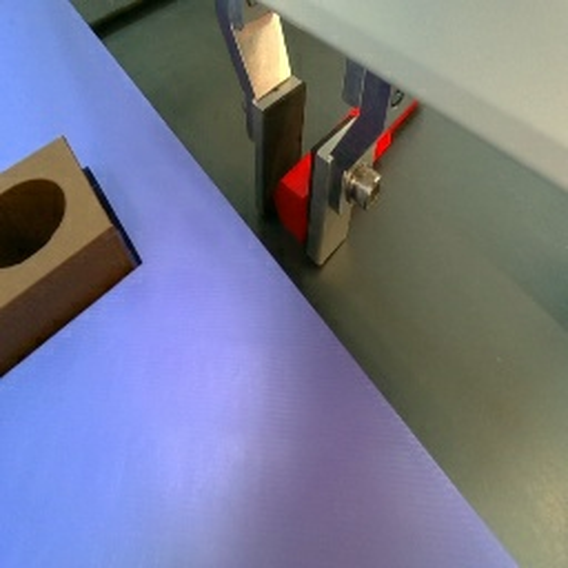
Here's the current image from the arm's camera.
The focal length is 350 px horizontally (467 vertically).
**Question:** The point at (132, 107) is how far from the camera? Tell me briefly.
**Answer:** The point at (132, 107) sits about 0.105 m away.

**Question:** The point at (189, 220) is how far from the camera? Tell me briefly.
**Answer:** The point at (189, 220) sits about 0.085 m away.

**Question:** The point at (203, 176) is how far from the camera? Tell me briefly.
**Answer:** The point at (203, 176) sits about 0.091 m away.

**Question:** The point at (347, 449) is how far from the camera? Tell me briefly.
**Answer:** The point at (347, 449) sits about 0.060 m away.

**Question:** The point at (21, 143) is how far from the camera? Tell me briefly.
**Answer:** The point at (21, 143) sits about 0.101 m away.

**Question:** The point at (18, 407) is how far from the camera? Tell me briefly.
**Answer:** The point at (18, 407) sits about 0.066 m away.

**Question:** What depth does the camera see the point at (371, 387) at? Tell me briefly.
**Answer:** Maybe 0.065 m.

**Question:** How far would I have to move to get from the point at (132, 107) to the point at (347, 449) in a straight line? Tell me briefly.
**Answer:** Estimated: 0.095 m.

